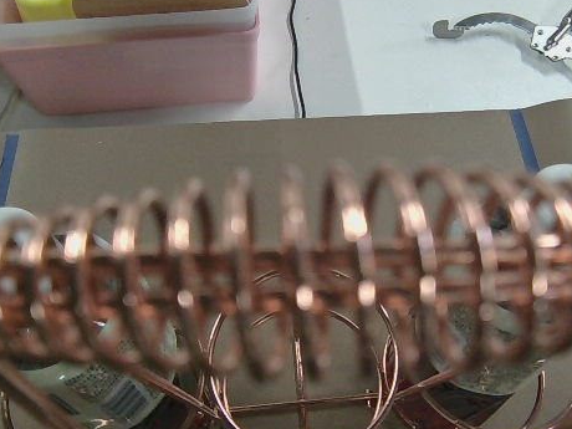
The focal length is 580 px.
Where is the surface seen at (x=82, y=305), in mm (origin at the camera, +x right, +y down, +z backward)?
(-35, 16, -101)

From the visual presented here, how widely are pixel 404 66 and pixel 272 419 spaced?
415 millimetres

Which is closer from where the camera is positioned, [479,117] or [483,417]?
[483,417]

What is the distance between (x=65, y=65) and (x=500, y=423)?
451 millimetres

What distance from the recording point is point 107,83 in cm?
55.1

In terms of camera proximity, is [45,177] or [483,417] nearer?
[483,417]

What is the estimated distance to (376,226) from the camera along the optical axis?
41.6 centimetres

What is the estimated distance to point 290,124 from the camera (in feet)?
1.508

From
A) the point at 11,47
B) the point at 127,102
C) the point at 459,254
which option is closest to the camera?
the point at 459,254

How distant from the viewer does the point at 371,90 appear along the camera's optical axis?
0.607 m

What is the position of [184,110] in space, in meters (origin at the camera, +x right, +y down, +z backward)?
(-0.103, -0.106, -0.592)

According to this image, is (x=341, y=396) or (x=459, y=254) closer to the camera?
(x=459, y=254)

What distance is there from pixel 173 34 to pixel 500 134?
0.940 feet

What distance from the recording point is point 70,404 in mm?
215

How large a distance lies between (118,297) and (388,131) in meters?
0.377

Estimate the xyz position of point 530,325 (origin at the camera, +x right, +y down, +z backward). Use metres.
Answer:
(0.048, 0.022, -0.112)

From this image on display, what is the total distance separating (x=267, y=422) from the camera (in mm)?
354

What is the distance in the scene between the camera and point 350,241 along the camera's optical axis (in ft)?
0.346

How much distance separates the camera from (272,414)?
0.356 metres

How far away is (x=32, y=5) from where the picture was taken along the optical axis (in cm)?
51.5

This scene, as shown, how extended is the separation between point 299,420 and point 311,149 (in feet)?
0.654

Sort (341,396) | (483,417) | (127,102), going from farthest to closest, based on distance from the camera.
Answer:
(127,102) > (341,396) > (483,417)

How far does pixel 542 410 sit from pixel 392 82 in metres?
0.372
